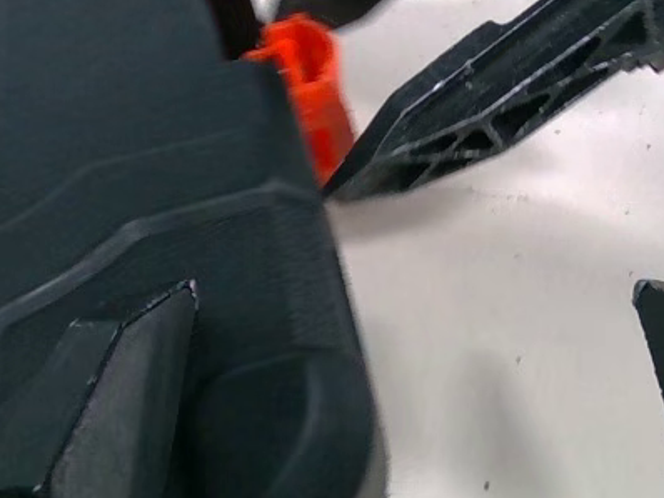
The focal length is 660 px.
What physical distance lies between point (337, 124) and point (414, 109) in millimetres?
25

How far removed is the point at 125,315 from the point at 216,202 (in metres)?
0.038

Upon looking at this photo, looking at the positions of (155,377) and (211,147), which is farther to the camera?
(211,147)

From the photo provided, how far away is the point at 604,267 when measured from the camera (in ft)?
0.584

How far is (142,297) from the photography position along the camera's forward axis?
0.300 feet

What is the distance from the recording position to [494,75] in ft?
0.428

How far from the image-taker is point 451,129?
133mm

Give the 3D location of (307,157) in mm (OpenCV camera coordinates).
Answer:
(-4, -17, 122)

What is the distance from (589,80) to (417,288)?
0.227ft

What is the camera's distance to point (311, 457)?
0.297 feet

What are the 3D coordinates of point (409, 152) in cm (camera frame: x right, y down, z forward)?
(1.7, -2.0, 13.9)

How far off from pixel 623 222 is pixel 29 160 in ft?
0.508

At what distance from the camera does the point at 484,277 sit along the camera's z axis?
177 mm

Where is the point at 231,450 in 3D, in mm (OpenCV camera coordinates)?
(-14, 29, 92)

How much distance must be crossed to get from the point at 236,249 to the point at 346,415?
3.4 cm

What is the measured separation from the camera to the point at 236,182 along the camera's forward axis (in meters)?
0.117

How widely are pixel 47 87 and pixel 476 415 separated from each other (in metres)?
0.119

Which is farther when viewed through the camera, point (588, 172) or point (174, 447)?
point (588, 172)

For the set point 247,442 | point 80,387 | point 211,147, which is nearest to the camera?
point 80,387

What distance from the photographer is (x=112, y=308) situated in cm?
8.6

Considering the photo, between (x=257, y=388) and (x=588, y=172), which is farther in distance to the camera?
(x=588, y=172)

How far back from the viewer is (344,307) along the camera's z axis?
0.355 feet

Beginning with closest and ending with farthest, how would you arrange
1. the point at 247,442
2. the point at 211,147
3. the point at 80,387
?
the point at 80,387 → the point at 247,442 → the point at 211,147
